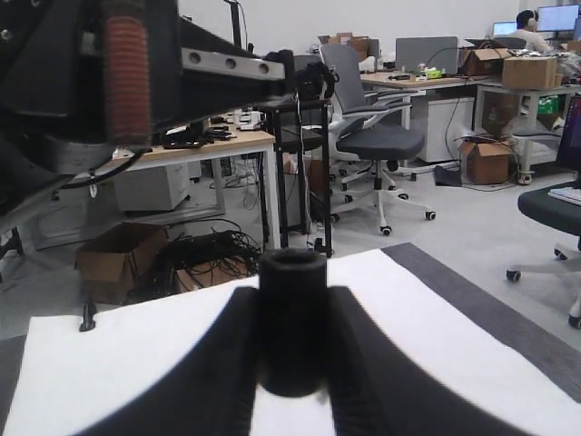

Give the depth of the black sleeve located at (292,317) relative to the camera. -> approximately 0.11m
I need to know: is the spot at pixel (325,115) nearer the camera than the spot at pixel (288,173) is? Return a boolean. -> true
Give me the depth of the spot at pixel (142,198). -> approximately 3.15m
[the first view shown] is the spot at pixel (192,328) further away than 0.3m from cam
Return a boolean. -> true
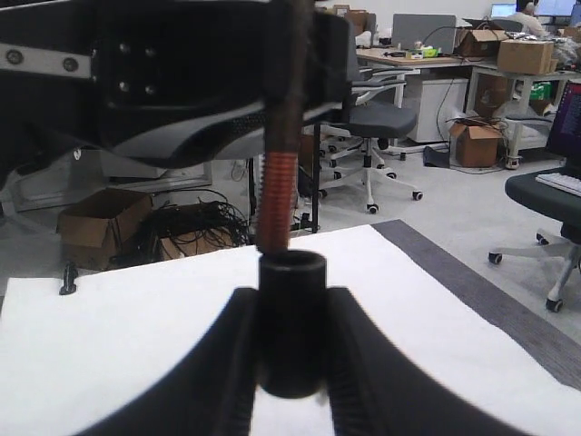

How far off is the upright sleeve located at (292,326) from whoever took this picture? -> approximately 0.11m
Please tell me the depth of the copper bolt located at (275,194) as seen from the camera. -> approximately 0.11m
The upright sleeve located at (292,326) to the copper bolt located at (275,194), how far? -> approximately 0.03m
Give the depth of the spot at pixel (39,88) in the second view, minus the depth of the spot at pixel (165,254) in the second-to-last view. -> -2.03m
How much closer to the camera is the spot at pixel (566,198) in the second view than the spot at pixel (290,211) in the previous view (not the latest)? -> 1.01m
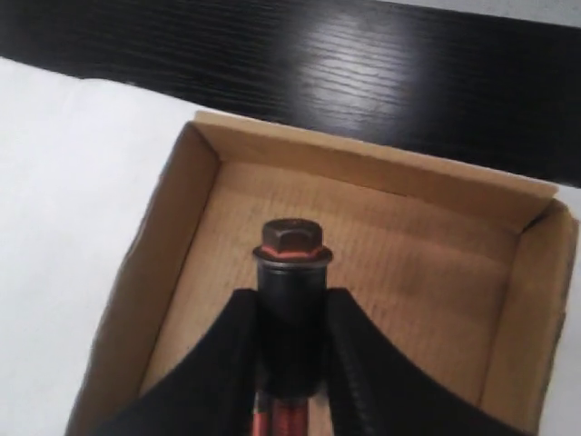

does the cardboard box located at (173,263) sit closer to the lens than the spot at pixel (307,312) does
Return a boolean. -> false
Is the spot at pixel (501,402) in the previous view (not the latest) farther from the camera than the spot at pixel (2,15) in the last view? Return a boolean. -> true
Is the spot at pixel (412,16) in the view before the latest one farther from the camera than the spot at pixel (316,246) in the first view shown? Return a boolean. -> true
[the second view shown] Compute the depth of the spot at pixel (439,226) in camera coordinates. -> approximately 2.48m
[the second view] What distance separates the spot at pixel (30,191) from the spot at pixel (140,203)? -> approximately 1.16m
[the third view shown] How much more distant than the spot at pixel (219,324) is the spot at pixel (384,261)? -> approximately 0.12m
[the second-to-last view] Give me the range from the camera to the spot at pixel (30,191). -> approximately 2.90m
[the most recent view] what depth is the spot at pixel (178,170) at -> approximately 0.22m
